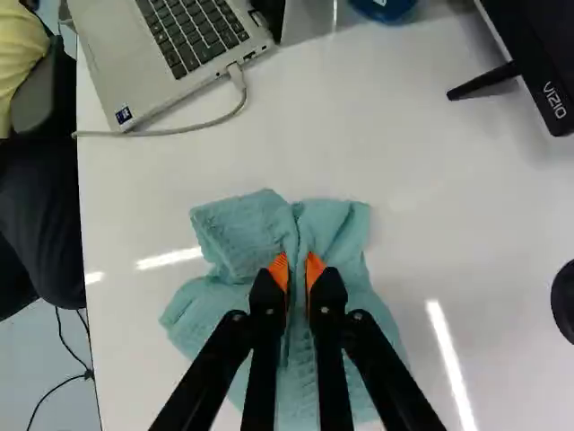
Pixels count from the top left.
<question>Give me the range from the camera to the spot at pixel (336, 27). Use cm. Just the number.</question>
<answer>26.4</answer>
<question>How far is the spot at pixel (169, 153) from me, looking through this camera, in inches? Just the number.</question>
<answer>10.0</answer>
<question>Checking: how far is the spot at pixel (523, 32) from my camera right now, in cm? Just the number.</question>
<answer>17.8</answer>
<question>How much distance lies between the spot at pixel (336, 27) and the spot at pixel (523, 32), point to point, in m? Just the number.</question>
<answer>0.189</answer>
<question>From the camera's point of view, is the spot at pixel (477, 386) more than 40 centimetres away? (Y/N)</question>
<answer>N.</answer>
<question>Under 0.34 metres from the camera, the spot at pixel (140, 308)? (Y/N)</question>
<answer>Y.</answer>
